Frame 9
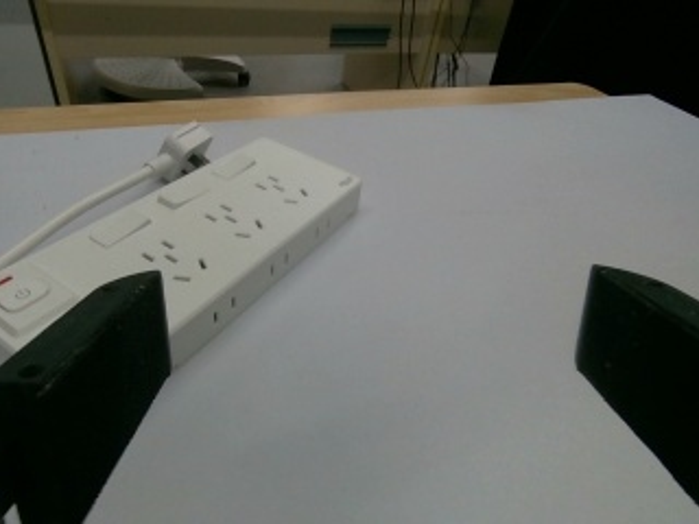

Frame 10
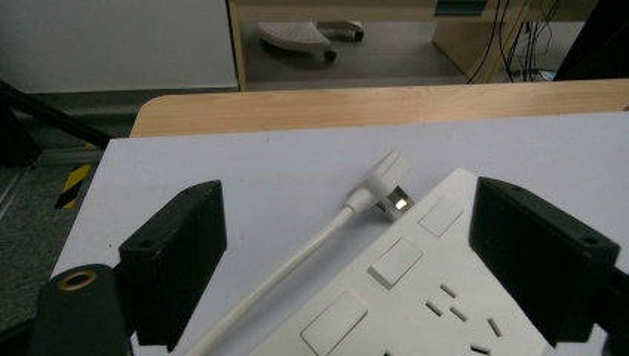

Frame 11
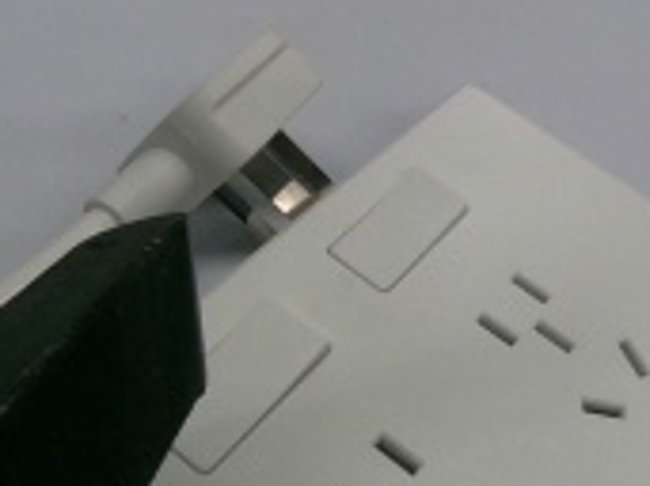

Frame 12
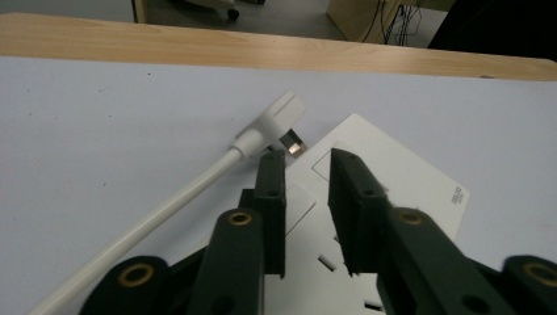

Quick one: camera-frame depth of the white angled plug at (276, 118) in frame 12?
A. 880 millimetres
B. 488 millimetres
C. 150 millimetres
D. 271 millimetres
C.
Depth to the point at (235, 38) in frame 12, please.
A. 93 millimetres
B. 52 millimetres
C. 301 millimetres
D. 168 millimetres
C.
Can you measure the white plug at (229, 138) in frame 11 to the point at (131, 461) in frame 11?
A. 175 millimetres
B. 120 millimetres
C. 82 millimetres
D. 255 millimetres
C.
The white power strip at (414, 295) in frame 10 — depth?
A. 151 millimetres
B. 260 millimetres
A.
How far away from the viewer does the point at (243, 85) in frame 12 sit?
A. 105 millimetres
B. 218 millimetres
B.
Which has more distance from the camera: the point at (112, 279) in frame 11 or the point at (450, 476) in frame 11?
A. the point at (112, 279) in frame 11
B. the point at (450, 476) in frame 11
B.
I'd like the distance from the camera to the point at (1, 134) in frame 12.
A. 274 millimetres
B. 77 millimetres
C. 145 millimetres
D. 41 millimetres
C.
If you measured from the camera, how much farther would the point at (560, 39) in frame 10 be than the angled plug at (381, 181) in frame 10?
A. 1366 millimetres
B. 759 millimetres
A.
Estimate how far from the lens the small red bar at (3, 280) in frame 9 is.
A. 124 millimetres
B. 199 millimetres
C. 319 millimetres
B.
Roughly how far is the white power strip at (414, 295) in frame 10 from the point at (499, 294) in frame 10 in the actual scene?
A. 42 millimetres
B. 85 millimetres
A.
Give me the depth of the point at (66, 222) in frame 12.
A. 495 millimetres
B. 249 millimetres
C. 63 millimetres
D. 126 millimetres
D.
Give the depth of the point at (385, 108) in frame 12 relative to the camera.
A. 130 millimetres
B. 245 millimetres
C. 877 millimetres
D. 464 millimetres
B.
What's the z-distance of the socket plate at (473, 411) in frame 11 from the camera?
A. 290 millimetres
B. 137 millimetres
B.
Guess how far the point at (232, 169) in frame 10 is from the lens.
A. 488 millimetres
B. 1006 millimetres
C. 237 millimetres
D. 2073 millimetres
C.
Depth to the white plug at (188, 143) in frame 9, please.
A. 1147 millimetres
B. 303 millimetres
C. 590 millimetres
B.
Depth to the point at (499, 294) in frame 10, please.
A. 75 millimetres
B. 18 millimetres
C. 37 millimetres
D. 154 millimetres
D.
